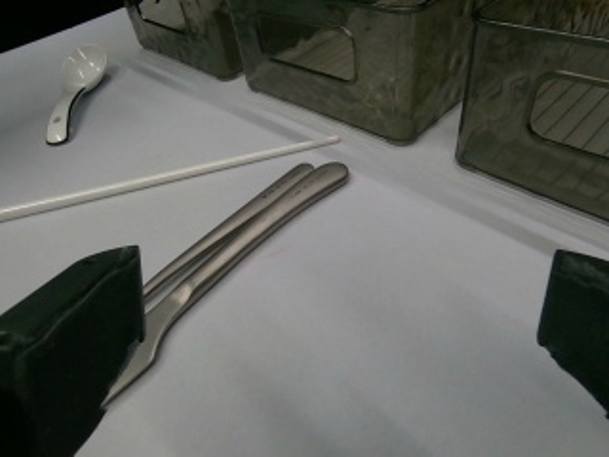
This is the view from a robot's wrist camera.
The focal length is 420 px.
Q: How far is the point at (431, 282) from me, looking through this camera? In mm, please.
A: approximately 174 mm
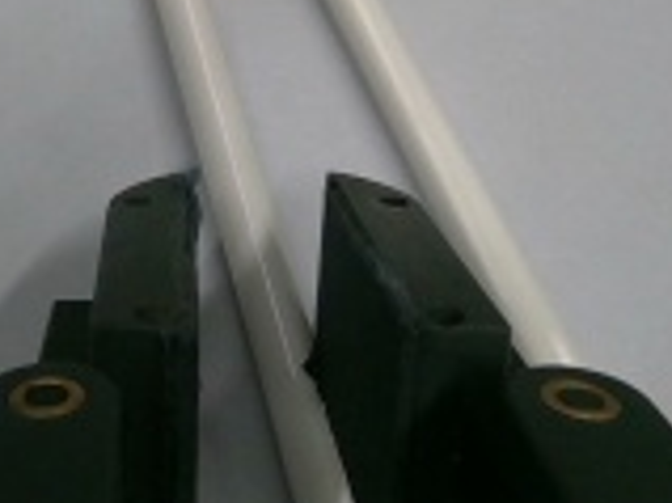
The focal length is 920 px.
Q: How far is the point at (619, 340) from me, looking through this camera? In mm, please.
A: approximately 127 mm
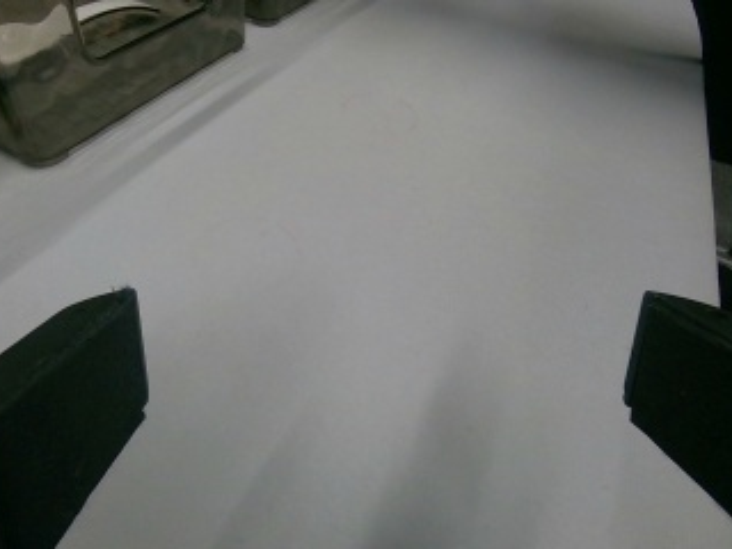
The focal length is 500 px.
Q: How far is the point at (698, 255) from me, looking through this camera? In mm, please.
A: approximately 227 mm
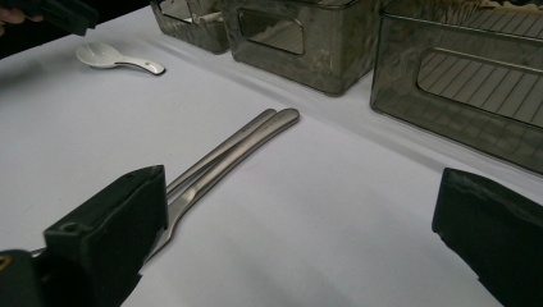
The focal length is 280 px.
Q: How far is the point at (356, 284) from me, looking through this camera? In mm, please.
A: approximately 137 mm
